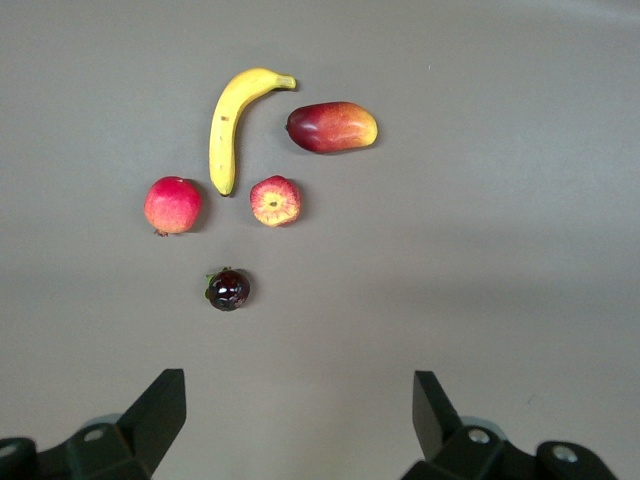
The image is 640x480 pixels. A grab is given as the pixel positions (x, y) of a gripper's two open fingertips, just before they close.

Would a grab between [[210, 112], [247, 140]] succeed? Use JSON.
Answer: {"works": true}

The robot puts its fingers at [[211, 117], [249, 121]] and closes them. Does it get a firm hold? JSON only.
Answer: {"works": true}

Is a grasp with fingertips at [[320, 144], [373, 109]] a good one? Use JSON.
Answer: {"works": false, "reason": "finger_hits_object"}

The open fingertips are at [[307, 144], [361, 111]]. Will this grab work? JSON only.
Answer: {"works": false, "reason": "too_narrow"}

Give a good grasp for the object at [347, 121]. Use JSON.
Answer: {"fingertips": [[329, 97], [332, 159]]}

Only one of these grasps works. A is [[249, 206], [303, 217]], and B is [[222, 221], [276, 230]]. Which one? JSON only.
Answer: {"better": "A", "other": "slips"}

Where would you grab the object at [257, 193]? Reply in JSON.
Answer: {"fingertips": [[271, 170], [283, 229]]}

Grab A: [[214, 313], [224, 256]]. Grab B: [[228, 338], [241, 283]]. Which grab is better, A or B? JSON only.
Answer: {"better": "A", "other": "finger_hits_object"}

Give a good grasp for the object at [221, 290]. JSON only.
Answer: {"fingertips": [[211, 268], [248, 307]]}

